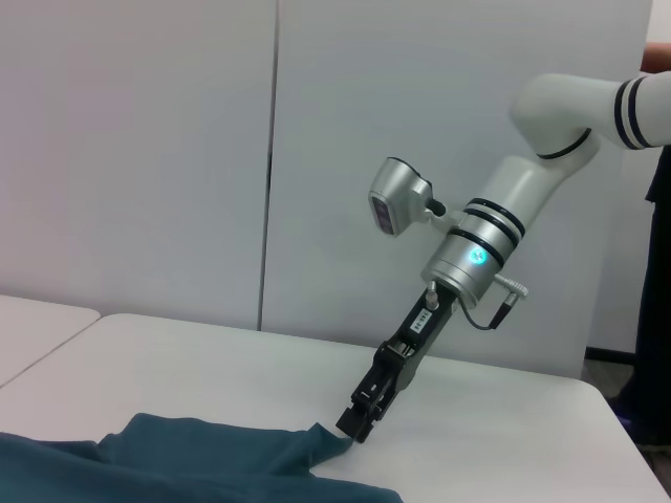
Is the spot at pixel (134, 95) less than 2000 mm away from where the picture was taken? Yep
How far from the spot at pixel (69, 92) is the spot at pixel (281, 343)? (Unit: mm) Close to 390 mm.
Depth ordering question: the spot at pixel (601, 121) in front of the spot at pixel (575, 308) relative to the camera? Yep
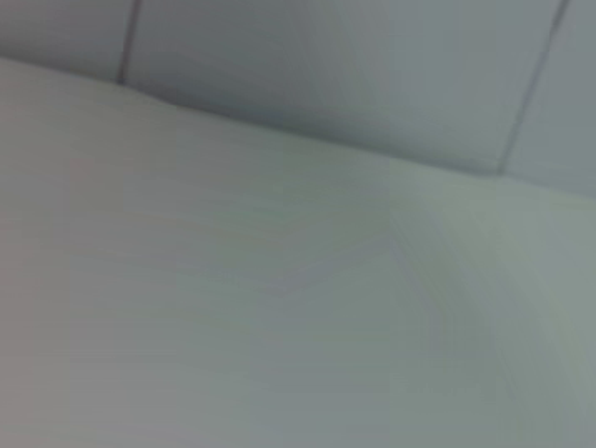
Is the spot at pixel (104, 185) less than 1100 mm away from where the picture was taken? Yep
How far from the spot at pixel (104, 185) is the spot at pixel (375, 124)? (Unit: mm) Close to 372 mm.
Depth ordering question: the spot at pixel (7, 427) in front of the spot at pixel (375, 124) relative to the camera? Yep
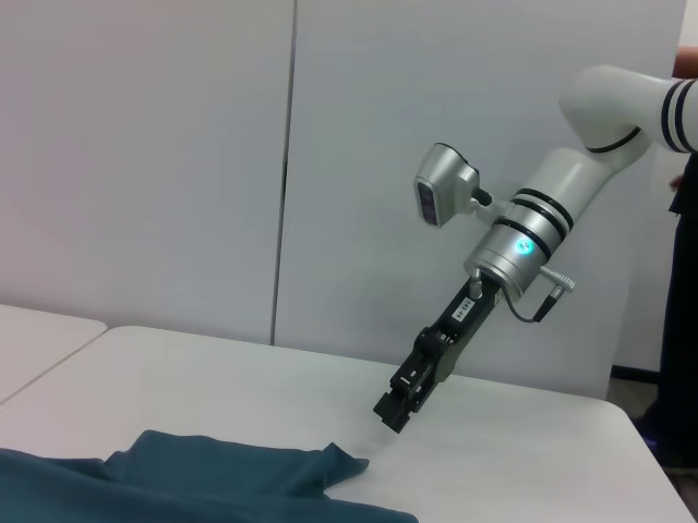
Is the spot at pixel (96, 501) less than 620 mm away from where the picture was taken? Yep
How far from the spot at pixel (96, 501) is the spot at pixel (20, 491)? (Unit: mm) Close to 58 mm.
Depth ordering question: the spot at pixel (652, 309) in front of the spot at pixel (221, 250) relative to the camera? Nope
